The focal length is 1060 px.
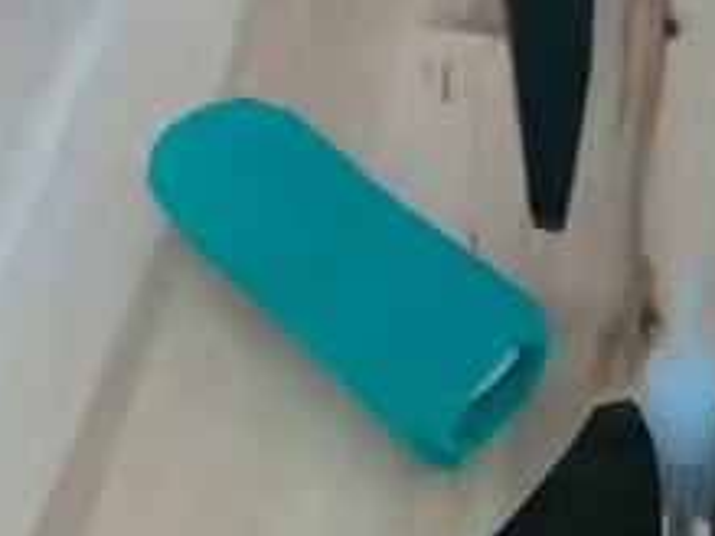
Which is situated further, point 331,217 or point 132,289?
point 132,289

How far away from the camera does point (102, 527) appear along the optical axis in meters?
0.27

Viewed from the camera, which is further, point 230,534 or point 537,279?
point 537,279

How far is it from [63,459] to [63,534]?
0.75 inches

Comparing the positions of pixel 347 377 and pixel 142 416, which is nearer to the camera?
pixel 347 377

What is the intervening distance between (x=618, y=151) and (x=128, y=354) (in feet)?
0.48

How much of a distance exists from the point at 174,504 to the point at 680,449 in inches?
7.52

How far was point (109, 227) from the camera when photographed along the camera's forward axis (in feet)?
1.01

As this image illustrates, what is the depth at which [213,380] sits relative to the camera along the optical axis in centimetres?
28.2

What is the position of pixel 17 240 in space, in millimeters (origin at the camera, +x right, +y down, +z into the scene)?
(-90, -7, 309)

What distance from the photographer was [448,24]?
13.29 inches

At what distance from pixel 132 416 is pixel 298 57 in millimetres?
123

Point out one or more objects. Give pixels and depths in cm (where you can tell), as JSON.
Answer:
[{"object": "thin pale strip", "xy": [677, 380]}, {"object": "bandage", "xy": [344, 276], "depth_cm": 25.6}]

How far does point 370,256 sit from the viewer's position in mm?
258

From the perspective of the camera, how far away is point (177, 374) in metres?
0.28

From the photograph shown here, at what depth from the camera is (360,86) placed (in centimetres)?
32.7

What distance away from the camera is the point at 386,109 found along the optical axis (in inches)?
12.67

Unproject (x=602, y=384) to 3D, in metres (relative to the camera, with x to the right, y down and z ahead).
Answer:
(0.064, 0.030, 0.270)
